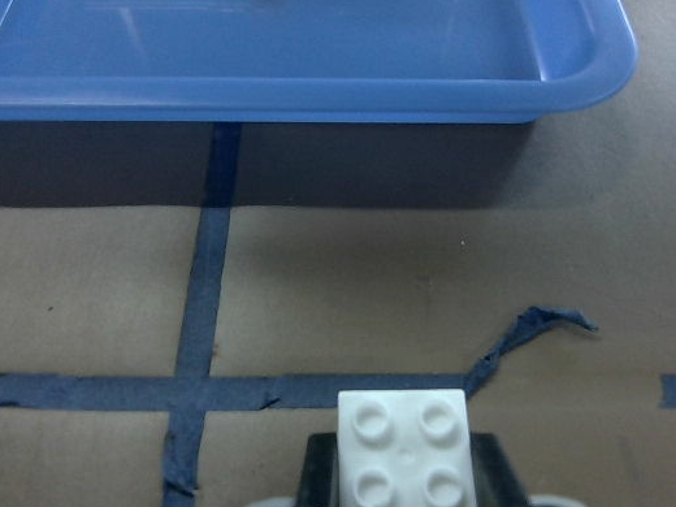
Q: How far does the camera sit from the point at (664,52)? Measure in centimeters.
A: 25.0
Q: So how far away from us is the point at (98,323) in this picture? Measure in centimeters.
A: 18.3
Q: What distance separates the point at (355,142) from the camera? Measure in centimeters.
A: 22.0
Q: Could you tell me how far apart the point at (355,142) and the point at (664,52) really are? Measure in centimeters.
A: 14.2
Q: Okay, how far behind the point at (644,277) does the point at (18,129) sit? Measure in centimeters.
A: 3.0
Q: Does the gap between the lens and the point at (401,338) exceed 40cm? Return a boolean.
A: False
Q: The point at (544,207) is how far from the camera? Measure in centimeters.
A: 20.6
